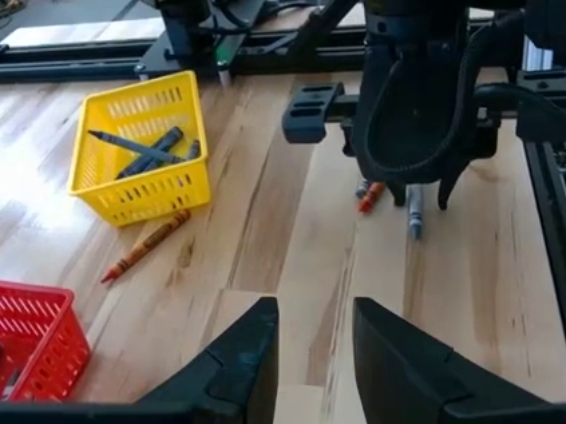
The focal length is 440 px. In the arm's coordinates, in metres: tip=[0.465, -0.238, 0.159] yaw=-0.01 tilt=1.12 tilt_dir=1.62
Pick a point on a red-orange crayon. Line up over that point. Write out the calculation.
Red-orange crayon: at (146, 248)
Spot straight below the gripper: below the picture
Gap right in the picture ≈ -0.142 m
Gap up in the picture ≈ 0.186 m
Picture right, in the arm's axes = (cos(yaw), sin(yaw)) = (cos(-0.01), sin(-0.01)) = (1.000, -0.010)
Picture up, in the arm's axes = (-sin(yaw), cos(yaw)) = (0.010, 1.000)
Move = gap right * picture right + gap up * picture up = -0.142 * (1.000, -0.010) + 0.186 * (0.010, 1.000) = (-0.140, 0.187) m
Target = tip + move = (0.465, -0.238) + (-0.140, 0.187) = (0.325, -0.051) m
Distance to move = sqrt((-0.140)^2 + 0.187^2) = 0.234 m
Lined up already (within 0.02 m)? 0.234 >= 0.02, so no
